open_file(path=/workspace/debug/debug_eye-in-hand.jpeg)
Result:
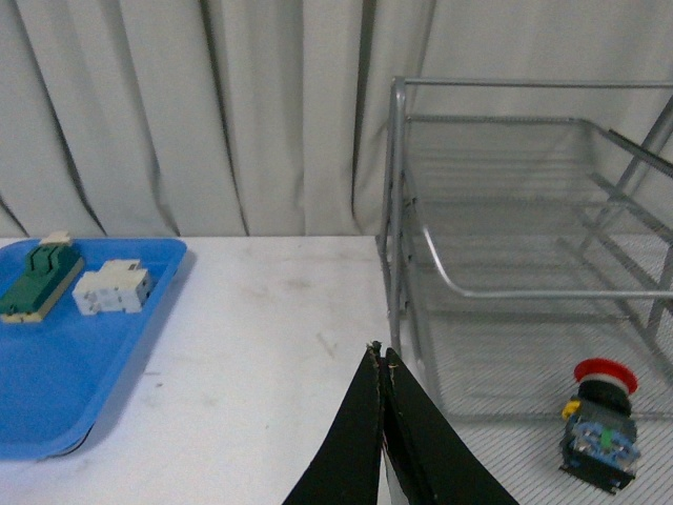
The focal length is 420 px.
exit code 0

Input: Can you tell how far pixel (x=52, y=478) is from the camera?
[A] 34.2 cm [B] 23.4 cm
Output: [A] 34.2 cm
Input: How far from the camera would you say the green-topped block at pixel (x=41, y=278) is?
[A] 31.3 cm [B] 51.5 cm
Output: [B] 51.5 cm
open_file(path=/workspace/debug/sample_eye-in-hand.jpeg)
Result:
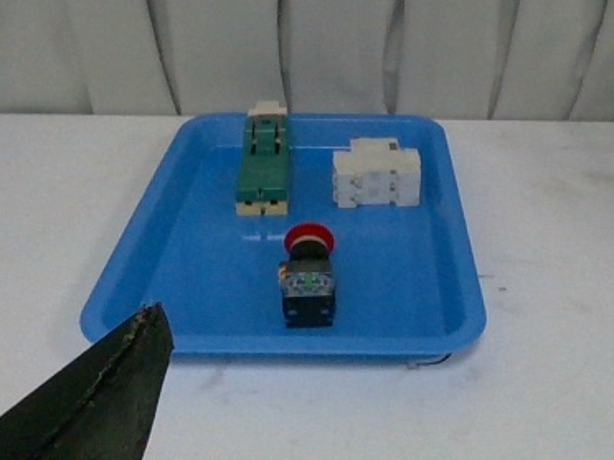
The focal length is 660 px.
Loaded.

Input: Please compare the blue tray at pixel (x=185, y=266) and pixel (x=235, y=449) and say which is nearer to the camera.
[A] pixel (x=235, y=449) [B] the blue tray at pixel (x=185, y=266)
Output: [A] pixel (x=235, y=449)
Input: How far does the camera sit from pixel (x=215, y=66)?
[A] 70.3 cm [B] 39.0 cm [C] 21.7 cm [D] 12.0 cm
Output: [A] 70.3 cm
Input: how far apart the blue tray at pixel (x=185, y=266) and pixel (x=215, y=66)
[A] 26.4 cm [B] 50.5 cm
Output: [A] 26.4 cm
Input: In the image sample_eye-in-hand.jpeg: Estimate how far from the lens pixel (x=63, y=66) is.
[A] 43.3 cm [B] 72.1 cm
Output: [B] 72.1 cm
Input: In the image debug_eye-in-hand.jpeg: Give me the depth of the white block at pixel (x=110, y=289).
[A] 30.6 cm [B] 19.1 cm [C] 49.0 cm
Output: [C] 49.0 cm
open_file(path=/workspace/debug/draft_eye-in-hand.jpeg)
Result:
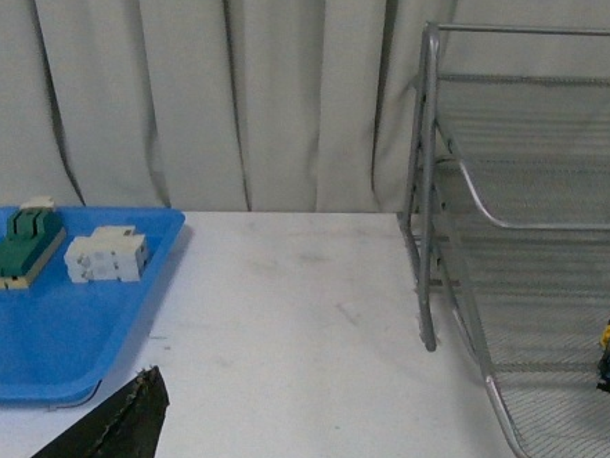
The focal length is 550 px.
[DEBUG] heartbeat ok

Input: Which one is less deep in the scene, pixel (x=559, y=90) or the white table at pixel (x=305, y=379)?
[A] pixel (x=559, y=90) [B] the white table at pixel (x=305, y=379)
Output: [B] the white table at pixel (x=305, y=379)
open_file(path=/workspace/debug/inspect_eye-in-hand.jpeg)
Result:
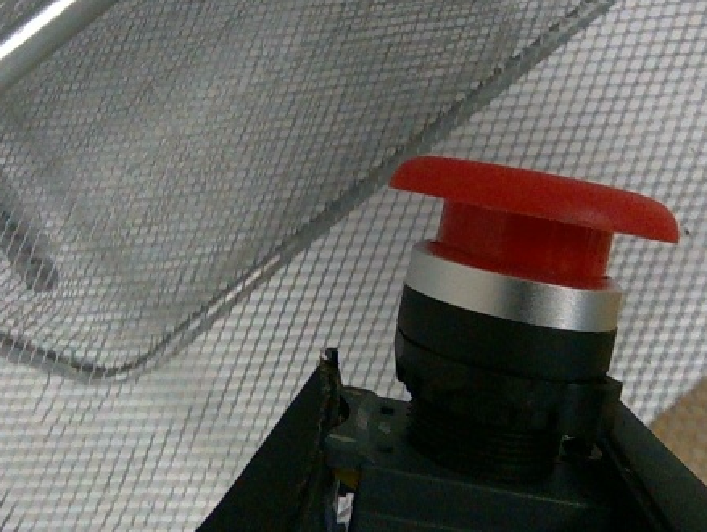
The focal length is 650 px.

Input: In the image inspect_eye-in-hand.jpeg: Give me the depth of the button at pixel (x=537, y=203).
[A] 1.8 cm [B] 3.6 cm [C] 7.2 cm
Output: [C] 7.2 cm
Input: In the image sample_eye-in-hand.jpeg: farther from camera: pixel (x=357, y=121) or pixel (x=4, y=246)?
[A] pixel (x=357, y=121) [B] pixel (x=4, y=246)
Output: [A] pixel (x=357, y=121)
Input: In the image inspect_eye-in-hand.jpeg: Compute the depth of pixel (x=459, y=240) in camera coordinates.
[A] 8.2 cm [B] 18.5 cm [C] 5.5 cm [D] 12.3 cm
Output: [A] 8.2 cm
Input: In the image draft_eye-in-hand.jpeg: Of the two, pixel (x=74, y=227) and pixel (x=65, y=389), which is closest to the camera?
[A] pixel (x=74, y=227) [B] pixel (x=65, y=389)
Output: [B] pixel (x=65, y=389)
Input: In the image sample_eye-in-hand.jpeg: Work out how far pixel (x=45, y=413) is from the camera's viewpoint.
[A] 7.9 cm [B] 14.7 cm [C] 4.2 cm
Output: [A] 7.9 cm
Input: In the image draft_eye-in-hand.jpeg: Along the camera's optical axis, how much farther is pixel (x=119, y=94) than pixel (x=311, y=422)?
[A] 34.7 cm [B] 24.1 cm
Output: [B] 24.1 cm
